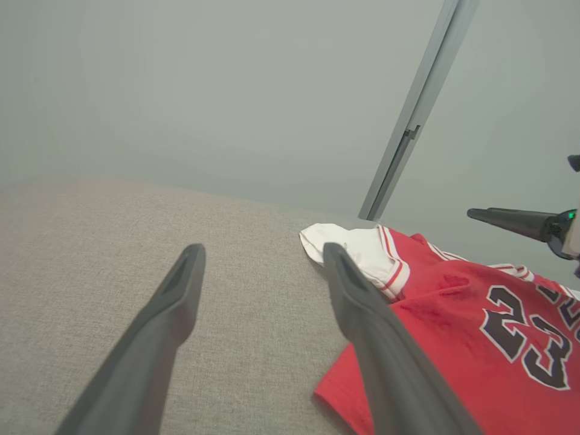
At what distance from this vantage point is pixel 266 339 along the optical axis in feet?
0.739

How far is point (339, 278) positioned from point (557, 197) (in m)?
1.074

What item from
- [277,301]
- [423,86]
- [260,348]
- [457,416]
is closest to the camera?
[457,416]

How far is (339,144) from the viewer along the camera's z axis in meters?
0.717

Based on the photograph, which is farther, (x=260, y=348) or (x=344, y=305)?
(x=260, y=348)

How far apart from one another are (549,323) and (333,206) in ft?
1.779

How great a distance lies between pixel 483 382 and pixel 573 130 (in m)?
0.860

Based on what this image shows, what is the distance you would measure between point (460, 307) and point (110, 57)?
0.702 m

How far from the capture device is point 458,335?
241 mm

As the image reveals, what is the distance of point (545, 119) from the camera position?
0.751m

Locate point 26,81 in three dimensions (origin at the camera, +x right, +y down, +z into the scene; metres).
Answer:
(-0.533, -0.278, 0.560)

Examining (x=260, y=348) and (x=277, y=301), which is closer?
(x=260, y=348)

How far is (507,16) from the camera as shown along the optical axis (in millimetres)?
638

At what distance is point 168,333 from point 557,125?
3.316 feet

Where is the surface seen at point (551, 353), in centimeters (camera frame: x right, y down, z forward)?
(22.4, 11.6, 25.4)

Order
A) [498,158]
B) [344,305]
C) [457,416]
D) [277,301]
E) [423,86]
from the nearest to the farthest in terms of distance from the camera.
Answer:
[457,416]
[344,305]
[277,301]
[423,86]
[498,158]

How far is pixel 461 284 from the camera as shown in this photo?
0.851ft

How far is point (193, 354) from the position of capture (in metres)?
0.199

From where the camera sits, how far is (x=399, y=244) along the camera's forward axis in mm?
397

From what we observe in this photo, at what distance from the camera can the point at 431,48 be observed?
650 millimetres

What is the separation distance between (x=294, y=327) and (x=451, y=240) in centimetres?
79.6

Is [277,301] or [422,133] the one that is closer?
[277,301]

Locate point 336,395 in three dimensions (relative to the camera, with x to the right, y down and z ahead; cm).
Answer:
(3.0, 11.3, 18.5)
